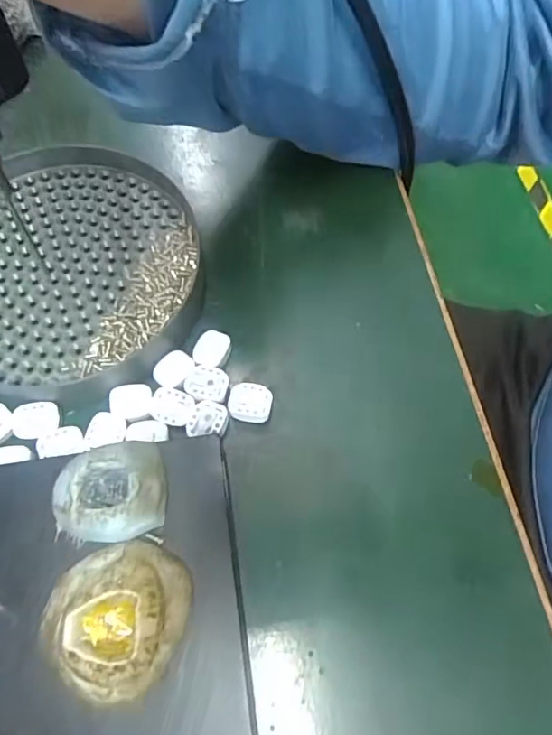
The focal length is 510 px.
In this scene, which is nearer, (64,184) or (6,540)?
(6,540)

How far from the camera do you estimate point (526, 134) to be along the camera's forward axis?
0.822 feet

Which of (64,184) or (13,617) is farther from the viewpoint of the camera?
(64,184)

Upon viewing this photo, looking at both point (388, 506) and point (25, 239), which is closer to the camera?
point (25, 239)

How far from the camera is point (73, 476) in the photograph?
16.3cm

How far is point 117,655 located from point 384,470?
28.1 cm

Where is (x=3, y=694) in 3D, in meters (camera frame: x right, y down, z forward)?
(-0.078, 0.093, 0.144)

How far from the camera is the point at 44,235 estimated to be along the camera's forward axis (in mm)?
221

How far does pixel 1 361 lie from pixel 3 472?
48 millimetres

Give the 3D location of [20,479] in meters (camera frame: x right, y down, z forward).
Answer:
(-0.085, 0.037, 0.169)

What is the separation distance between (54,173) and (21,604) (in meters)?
0.181

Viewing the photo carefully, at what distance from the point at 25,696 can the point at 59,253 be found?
0.162m

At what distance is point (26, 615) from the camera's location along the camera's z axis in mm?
152

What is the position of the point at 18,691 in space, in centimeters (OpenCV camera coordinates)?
(-7.3, 9.2, 14.5)

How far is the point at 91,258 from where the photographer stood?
0.216m

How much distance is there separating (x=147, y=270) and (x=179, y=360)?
0.135 ft

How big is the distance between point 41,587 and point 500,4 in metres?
0.282

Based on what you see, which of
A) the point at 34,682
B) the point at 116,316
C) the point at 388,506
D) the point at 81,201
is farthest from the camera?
the point at 388,506

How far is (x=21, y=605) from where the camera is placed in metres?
0.153

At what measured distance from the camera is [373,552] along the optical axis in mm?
348

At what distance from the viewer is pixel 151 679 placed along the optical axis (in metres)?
0.142

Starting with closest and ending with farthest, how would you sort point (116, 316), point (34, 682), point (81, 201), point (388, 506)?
point (34, 682) → point (116, 316) → point (81, 201) → point (388, 506)

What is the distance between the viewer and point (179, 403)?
194 millimetres
